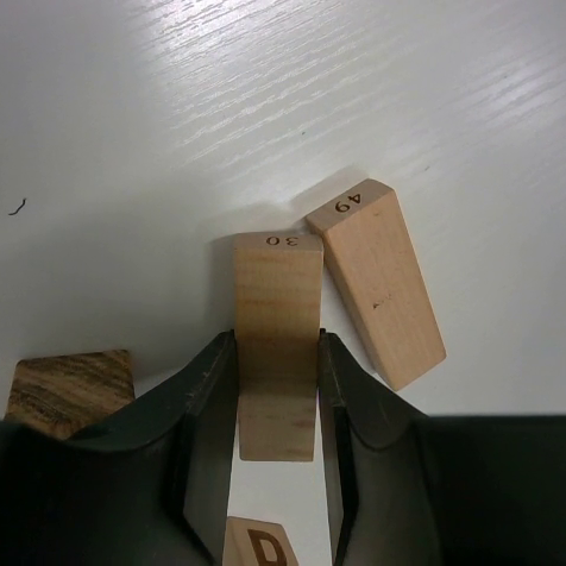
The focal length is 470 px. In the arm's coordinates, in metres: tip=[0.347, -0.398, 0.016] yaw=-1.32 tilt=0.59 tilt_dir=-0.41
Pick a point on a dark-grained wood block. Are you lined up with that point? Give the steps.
Dark-grained wood block: at (70, 390)
Going straight down, the gripper lands at: (277, 339)
Error right in the picture ~ -0.060 m
Error up in the picture ~ 0.003 m
Picture right, in the arm's axes = (cos(yaw), sin(yaw)) = (cos(-1.32), sin(-1.32)) = (0.248, -0.969)
Picture up, in the arm's axes = (-sin(yaw), cos(yaw)) = (0.969, 0.248)
Move = error right * picture right + error up * picture up = -0.060 * (0.248, -0.969) + 0.003 * (0.969, 0.248) = (-0.012, 0.059) m
Goal = tip + move = (0.347, -0.398) + (-0.012, 0.059) = (0.335, -0.339) m
Distance to move = sqrt((-0.012)**2 + 0.059**2) = 0.060 m
Lined up (within 0.02 m)? 0.060 >= 0.02, so no
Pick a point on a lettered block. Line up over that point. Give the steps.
Lettered block: at (255, 546)
Going straight down, the gripper lands at: (277, 339)
Error right in the picture ~ -0.012 m
Error up in the picture ~ -0.091 m
Picture right, in the arm's axes = (cos(yaw), sin(yaw)) = (cos(-1.32), sin(-1.32)) = (0.248, -0.969)
Picture up, in the arm's axes = (-sin(yaw), cos(yaw)) = (0.969, 0.248)
Move = error right * picture right + error up * picture up = -0.012 * (0.248, -0.969) + (-0.091) * (0.969, 0.248) = (-0.091, -0.011) m
Goal = tip + move = (0.347, -0.398) + (-0.091, -0.011) = (0.256, -0.409) m
Distance to move = sqrt((-0.091)**2 + (-0.011)**2) = 0.092 m
Lined up before the move (within 0.02 m)? 0.092 >= 0.02, so no
